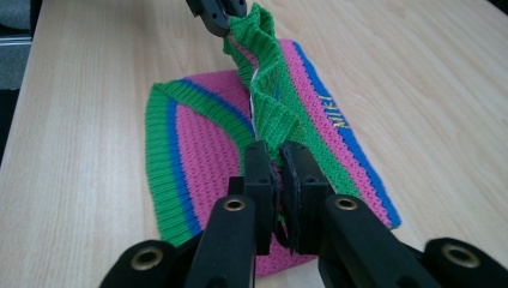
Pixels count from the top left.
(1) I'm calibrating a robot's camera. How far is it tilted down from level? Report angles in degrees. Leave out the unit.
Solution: 56
